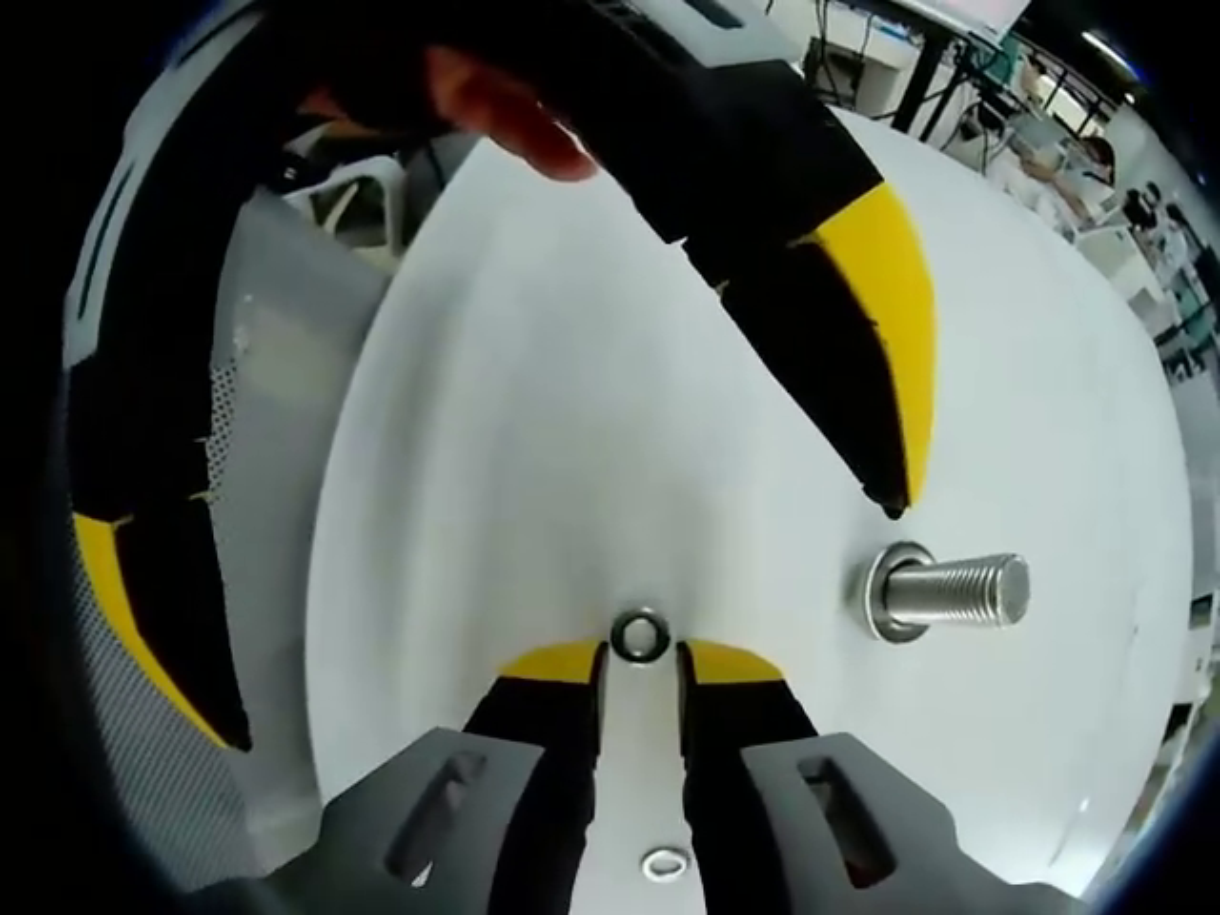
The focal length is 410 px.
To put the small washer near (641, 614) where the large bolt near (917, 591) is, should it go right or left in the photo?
right
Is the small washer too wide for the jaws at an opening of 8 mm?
yes
